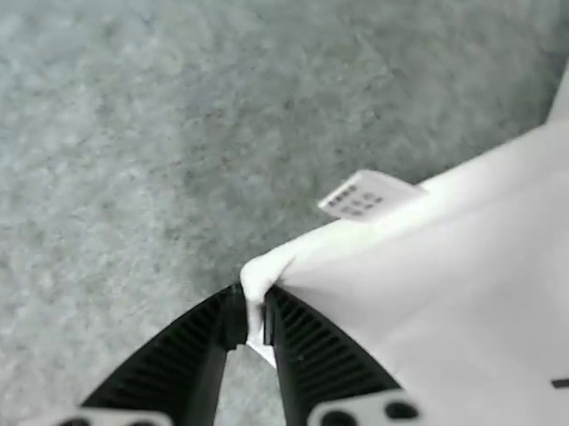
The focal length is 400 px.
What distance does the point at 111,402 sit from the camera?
0.079 metres

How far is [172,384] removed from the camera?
8.4cm

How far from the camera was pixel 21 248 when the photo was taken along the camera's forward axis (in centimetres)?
12.6

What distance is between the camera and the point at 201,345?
0.314 feet

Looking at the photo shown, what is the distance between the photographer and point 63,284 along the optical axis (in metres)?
0.130

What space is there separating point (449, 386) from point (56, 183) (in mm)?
141

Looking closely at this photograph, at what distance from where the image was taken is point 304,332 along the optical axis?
0.324 ft

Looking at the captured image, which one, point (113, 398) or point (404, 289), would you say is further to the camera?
point (404, 289)

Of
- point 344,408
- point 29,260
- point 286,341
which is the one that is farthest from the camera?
point 29,260

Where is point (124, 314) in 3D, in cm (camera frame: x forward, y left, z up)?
(13.2, 4.9, -3.4)

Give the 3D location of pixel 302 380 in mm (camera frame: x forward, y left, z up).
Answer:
(87, -6, -37)

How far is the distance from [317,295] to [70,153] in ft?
0.286

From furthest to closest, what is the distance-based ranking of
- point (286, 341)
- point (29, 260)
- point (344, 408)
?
point (29, 260)
point (286, 341)
point (344, 408)

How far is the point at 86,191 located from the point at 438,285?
116 millimetres

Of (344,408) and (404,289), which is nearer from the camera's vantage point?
(344,408)

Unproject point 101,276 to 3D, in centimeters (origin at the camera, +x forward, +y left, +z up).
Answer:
(12.8, 5.5, -2.1)

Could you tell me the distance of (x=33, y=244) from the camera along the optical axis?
126 millimetres

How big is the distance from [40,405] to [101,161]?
97 millimetres

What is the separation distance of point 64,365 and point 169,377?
77 mm

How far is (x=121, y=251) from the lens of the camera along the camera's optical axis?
12.5 cm

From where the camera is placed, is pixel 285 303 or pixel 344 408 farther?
pixel 285 303

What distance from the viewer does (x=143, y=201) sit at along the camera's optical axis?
0.392 ft

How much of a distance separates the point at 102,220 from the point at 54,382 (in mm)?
66
